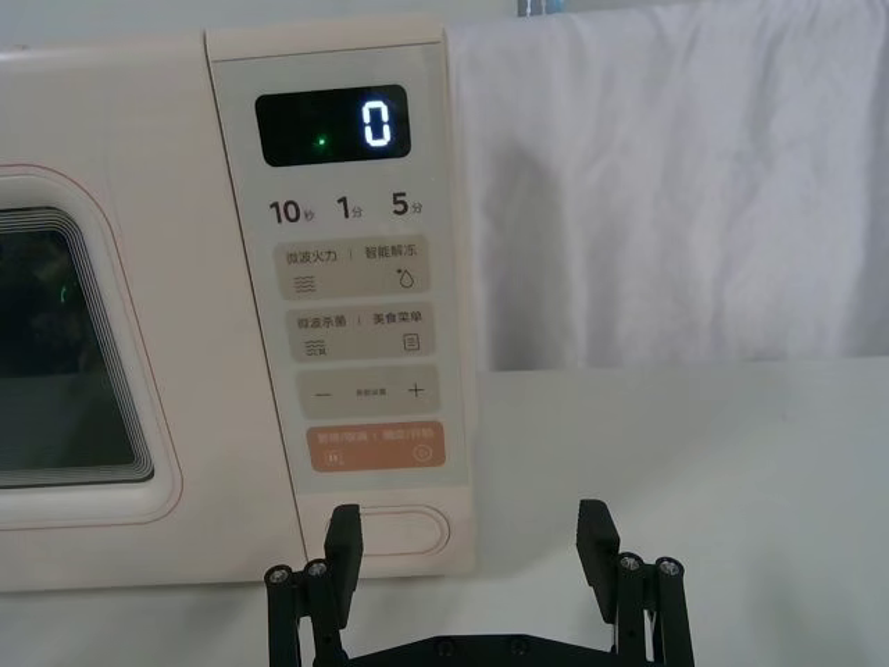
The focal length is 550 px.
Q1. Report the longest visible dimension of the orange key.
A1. I make the orange key about 6 cm.

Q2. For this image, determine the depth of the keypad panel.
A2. Approximately 22 cm.

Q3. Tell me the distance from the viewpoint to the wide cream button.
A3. Somewhere near 25 cm.

